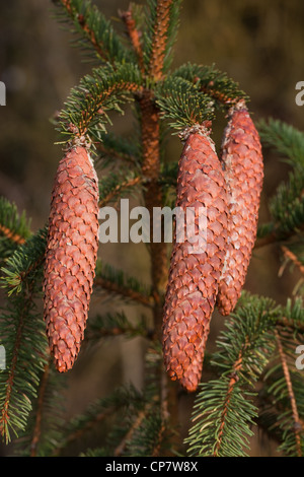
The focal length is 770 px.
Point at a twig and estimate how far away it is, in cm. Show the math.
Location: (228, 398)
Opposite edges: (214, 456), (245, 343)
Apparent span = √((245 − 214)² + (456 − 343)²) = 117 px
True span ≈ 6.2 cm
Distance = focal length × true span / apparent span = 770 × 6.2 / 117 = 40.8 cm
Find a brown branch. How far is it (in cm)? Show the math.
Location: (154, 196)
Opposite edges: (146, 90), (158, 332)
Apparent span = √((158 − 146)² + (332 − 90)²) = 242 px
True span ≈ 14.5 cm
Distance = focal length × true span / apparent span = 770 × 14.5 / 242 = 46.1 cm
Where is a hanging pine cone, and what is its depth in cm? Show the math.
Location: (194, 265)
Opposite edges: (183, 385), (206, 129)
Apparent span = √((206 − 183)² + (385 − 129)²) = 257 px
True span ≈ 12.0 cm
Distance = focal length × true span / apparent span = 770 × 12.0 / 257 = 36.0 cm
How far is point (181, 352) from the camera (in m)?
0.351
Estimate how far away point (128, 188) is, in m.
0.457
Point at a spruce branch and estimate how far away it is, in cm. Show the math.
Location: (234, 383)
Opposite edges: (210, 454), (260, 297)
Apparent span = √((260 − 210)² + (454 − 297)²) = 165 px
True span ≈ 8.7 cm
Distance = focal length × true span / apparent span = 770 × 8.7 / 165 = 40.6 cm
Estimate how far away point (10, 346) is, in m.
0.405
